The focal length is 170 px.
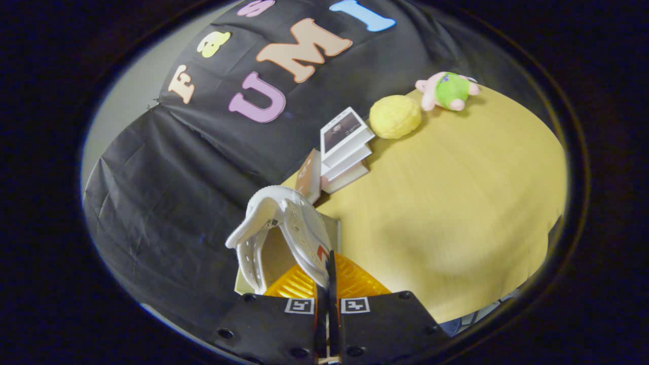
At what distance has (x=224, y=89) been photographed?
2.123ft

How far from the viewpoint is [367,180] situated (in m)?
0.469

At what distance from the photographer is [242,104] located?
74.8cm

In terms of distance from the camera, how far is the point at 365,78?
0.605 meters

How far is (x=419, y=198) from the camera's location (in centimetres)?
31.1

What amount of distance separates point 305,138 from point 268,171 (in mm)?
389

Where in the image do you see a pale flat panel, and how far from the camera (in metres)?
(333, 230), 0.404 metres

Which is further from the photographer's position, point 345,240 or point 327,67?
point 327,67

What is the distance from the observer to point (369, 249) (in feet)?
1.091

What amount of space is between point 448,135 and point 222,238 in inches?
42.03

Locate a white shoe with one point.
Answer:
(291, 223)

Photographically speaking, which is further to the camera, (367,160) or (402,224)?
(367,160)

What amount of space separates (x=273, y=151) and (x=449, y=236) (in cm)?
104.6

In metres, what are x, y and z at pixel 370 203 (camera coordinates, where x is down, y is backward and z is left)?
(0.042, -0.412, -0.107)

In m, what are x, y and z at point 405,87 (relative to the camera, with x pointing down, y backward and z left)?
(-0.553, -0.587, -0.367)

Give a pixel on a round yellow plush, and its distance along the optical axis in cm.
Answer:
[394,116], 38.3 cm

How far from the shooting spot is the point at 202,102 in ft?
2.230

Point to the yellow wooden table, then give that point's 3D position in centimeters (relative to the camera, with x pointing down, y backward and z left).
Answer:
(457, 203), at (2.9, -23.8, -23.6)

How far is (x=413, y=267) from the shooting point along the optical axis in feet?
0.772

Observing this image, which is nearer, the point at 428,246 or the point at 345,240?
the point at 428,246

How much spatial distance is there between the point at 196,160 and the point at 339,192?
3.174ft
